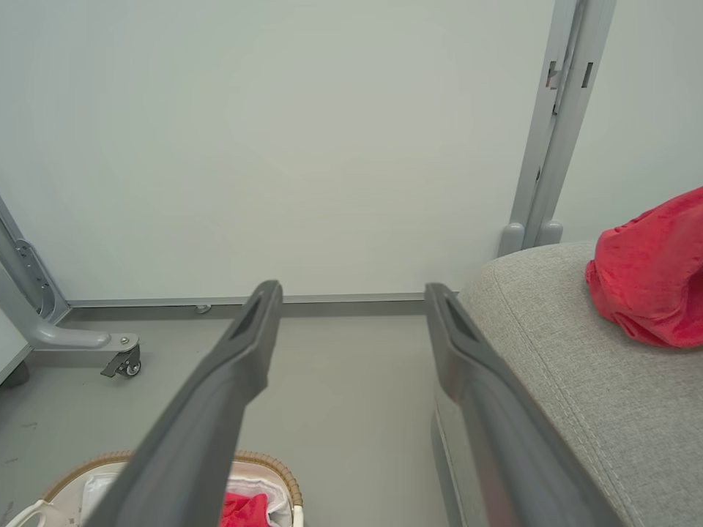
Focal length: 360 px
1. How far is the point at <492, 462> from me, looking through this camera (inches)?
Roughly 2.5 in.
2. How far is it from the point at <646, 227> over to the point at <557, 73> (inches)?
Roughly 15.3 in.
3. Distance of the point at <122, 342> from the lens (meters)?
Roughly 0.679 m.
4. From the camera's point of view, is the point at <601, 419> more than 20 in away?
No.
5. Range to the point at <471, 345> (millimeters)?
Roughly 83 mm.
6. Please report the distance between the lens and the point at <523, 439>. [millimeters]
Roughly 63 mm.
